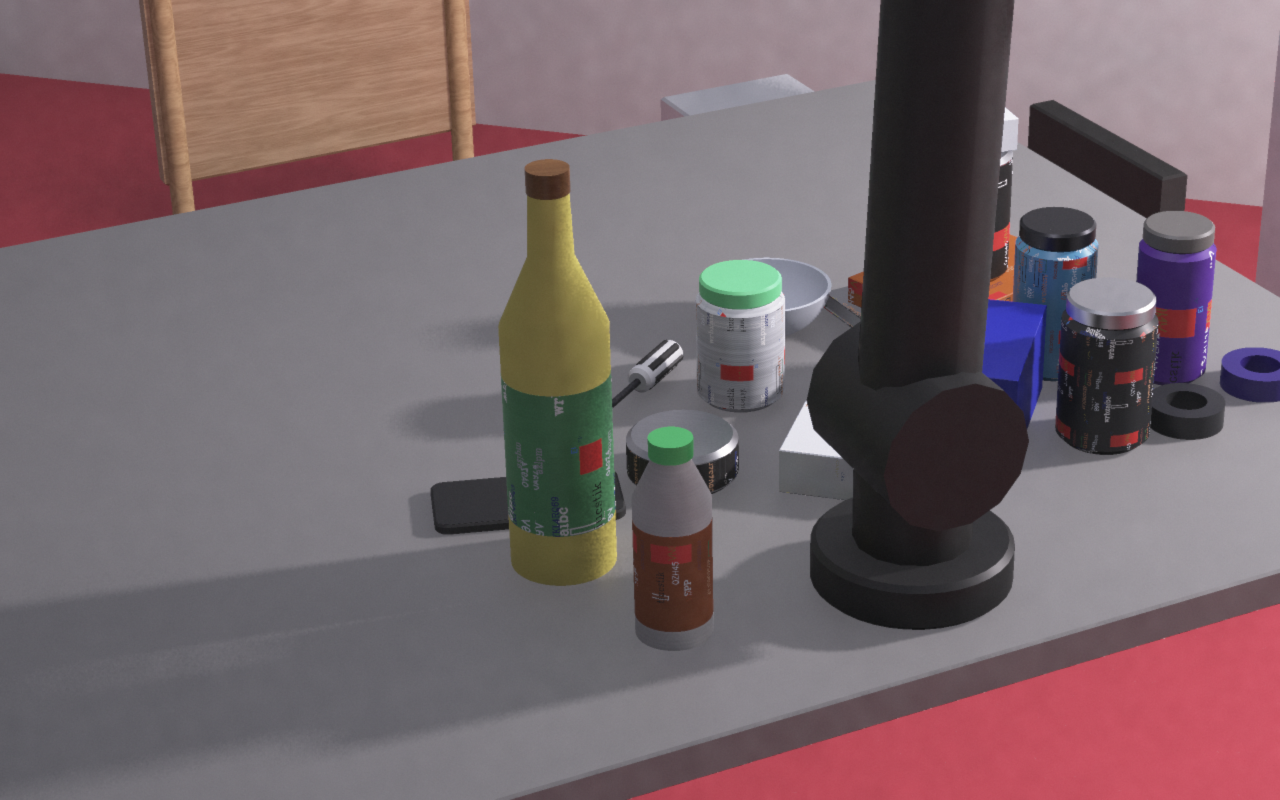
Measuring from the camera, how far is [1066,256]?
1.986m

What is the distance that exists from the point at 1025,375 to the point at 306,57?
1494mm

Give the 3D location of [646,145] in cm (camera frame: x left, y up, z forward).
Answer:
(-0.6, 25.4, 252.0)

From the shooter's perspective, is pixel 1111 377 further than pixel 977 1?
Yes

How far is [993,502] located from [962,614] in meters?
0.080

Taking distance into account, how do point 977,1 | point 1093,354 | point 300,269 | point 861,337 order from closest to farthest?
point 977,1, point 861,337, point 1093,354, point 300,269

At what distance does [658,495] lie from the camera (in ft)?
5.426

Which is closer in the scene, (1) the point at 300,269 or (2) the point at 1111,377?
(2) the point at 1111,377

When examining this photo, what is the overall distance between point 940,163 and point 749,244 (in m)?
0.711

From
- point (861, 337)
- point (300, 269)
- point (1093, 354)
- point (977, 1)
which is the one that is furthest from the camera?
point (300, 269)

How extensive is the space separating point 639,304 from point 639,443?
32.1 centimetres

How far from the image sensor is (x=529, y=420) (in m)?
1.722

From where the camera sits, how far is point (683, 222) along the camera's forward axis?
2.346 metres

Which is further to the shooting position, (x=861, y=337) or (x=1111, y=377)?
(x=1111, y=377)

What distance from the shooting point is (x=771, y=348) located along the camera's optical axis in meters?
1.983

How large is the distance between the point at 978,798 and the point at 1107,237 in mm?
853

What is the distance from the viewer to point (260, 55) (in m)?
3.139

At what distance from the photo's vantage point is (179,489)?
1.915m

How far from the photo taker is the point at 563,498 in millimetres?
1746

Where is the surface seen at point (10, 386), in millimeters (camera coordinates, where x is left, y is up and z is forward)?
(517, 11, 2076)

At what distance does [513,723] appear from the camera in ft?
5.344

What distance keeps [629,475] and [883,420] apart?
29.9 centimetres

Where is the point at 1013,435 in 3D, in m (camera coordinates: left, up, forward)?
(-0.248, -0.024, 1.680)
